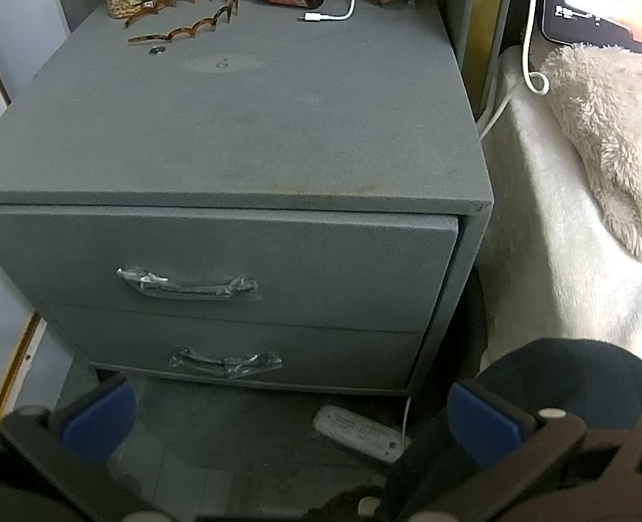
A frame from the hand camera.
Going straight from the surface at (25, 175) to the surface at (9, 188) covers 0.018 meters.
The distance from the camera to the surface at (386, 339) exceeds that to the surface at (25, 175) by 0.132 meters.
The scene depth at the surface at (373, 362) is 0.534 meters.
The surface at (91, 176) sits 0.347 meters from the camera.
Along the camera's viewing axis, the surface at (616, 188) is 0.326 meters out.
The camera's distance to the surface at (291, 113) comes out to 0.387 meters.
